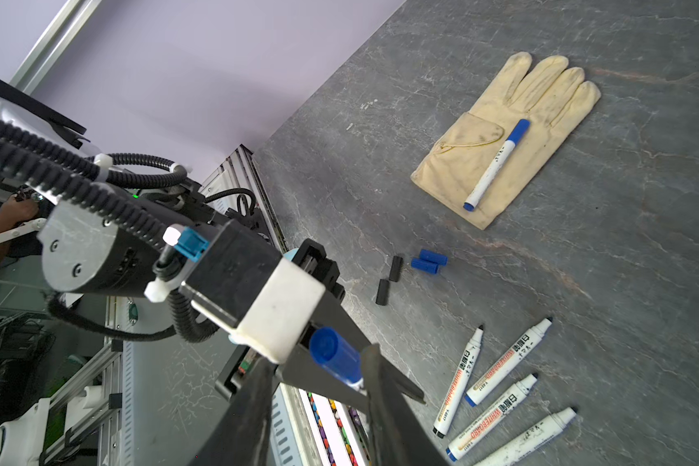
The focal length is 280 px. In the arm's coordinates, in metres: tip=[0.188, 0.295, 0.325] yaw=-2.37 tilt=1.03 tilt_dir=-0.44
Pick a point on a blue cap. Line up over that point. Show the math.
Blue cap: pixel (335, 358)
Where the gripper would land: (446, 365)
Error right in the image ≈ -0.008 m
Error up in the image ≈ 0.005 m
Image right, in the arm's axes = (cos(yaw), sin(yaw)) = (cos(-2.37), sin(-2.37)) = (-0.717, -0.697)
Image up, in the arm's axes = (-sin(yaw), cos(yaw)) = (0.697, -0.717)
Move = error right * image right + error up * image up = -0.008 * (-0.717, -0.697) + 0.005 * (0.697, -0.717) = (0.009, 0.002) m
New position = tip + move = (0.188, 0.295) + (0.009, 0.002) = (0.197, 0.297) m
Distance to move = sqrt(0.009^2 + 0.002^2) = 0.009 m
Lined up before the move (within 0.02 m)? 0.009 < 0.02, so yes
